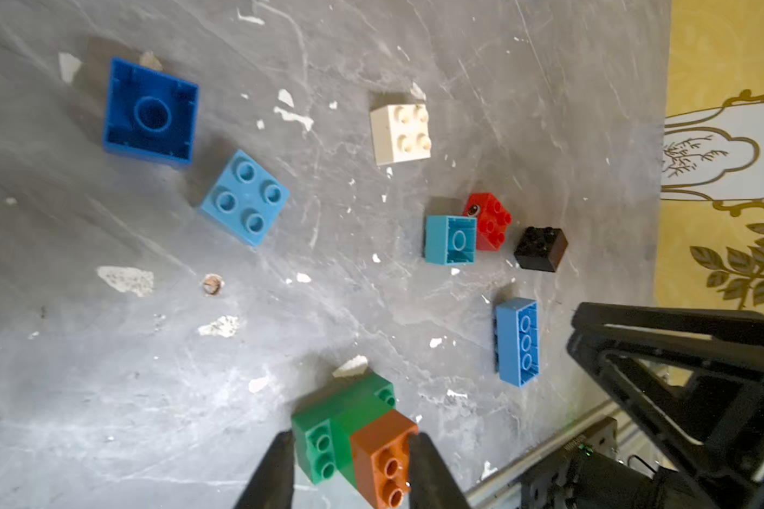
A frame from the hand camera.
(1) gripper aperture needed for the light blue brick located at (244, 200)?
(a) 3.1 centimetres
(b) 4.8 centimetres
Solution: a
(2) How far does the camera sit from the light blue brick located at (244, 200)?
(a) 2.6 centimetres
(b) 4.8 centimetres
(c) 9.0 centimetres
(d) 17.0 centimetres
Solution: d
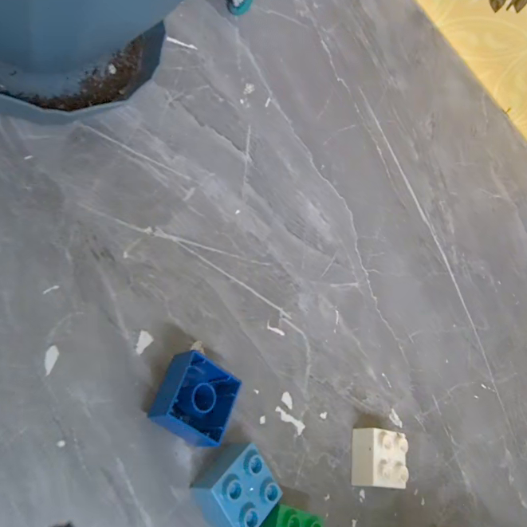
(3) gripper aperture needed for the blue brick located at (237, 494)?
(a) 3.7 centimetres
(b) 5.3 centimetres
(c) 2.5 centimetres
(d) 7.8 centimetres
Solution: a
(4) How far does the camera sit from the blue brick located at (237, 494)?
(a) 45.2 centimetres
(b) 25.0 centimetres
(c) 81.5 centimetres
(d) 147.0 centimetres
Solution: b
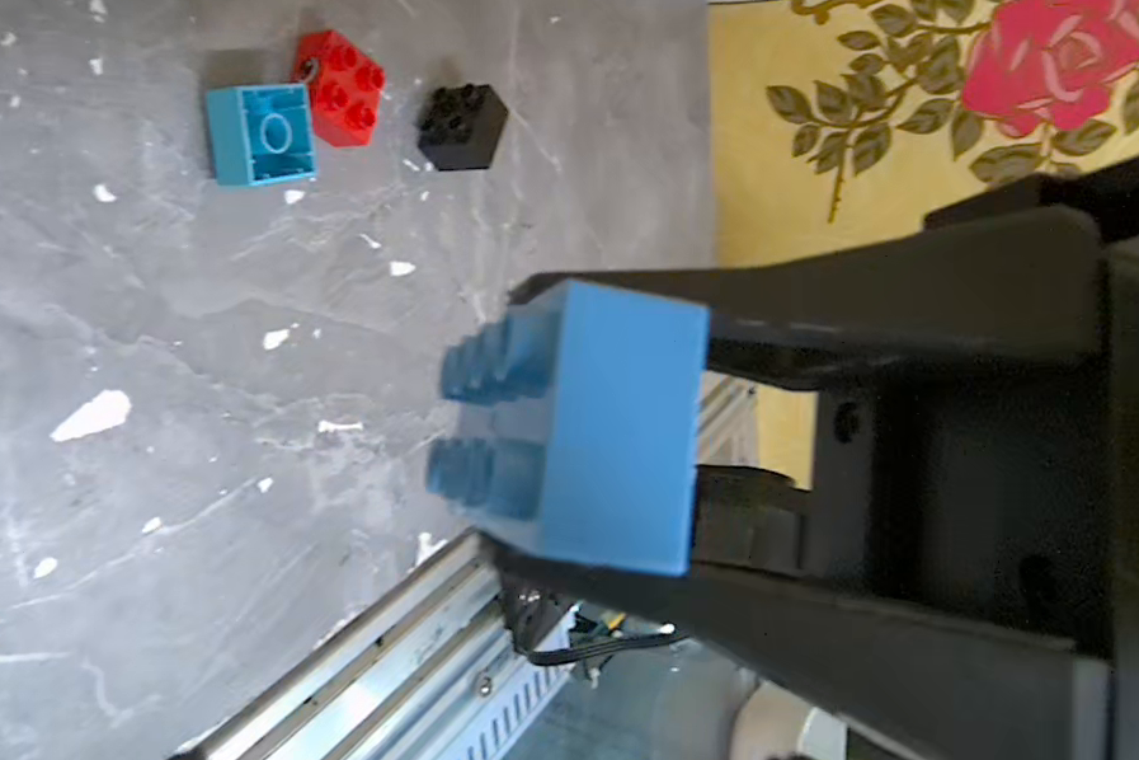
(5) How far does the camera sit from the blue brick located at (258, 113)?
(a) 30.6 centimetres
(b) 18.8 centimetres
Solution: a
